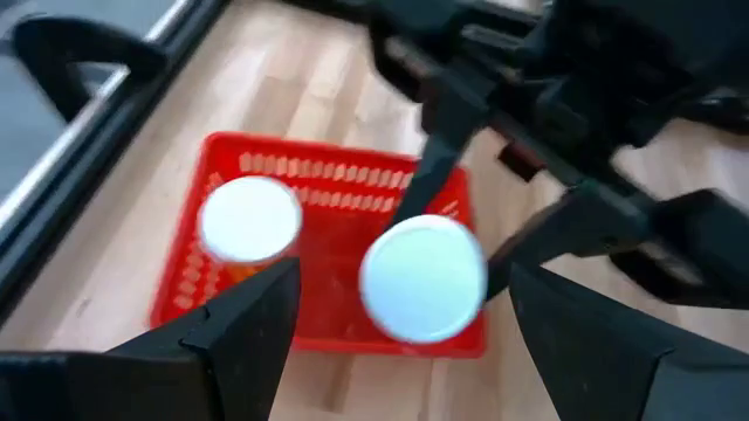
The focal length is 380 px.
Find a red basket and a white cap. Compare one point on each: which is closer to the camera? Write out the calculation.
Red basket: at (346, 181), depth: about 23.6 cm
White cap: at (423, 276), depth: about 11.1 cm
Depths: 11.1 < 23.6
Answer: white cap
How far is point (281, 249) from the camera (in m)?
0.17
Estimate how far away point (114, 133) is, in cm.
24.6
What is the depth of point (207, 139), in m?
0.21
